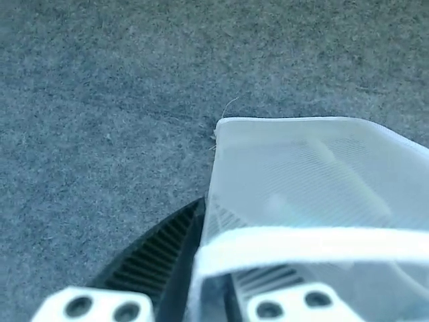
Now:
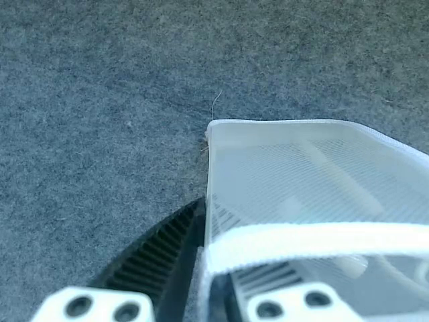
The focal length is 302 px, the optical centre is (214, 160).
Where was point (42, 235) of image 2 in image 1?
[31, 257]
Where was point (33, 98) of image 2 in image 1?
[11, 121]
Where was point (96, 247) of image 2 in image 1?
[86, 263]
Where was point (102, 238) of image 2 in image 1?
[90, 253]
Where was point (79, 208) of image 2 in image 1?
[65, 226]
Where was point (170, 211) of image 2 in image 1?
[156, 220]
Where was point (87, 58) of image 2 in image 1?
[61, 76]
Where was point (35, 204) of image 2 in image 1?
[22, 226]
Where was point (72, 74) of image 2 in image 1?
[47, 93]
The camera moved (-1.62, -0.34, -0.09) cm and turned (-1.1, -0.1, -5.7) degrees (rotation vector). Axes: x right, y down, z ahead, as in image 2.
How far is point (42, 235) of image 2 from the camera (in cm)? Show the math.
Match in image 1: (31, 257)
Lens distortion: small
Without the rotation = (31, 257) rotated by (1.1, 0.1, 5.7) degrees = (24, 232)
Parallax in x = 24 - 42 = -18 px
Pixels from centre = 24 - 214 = -190 px
Depth = (focal length × move right - pixels from centre × move ahead) / parallax = (302 × (-1.62) - (-190) × (-0.09)) / (-18) = (-489.24 - 17.1) / (-18) = -506.34 / (-18) = 28.1 cm
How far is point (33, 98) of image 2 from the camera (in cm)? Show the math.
Match in image 1: (11, 121)
Lens distortion: small
Without the rotation = (11, 121) rotated by (1.1, 0.1, 5.7) degrees = (16, 95)
Parallax in x = 16 - 33 = -17 px
Pixels from centre = 16 - 214 = -198 px
Depth = (focal length × move right - pixels from centre × move ahead) / parallax = (302 × (-1.62) - (-198) × (-0.09)) / (-17) = (-489.24 - 17.82) / (-17) = -507.06 / (-17) = 29.8 cm
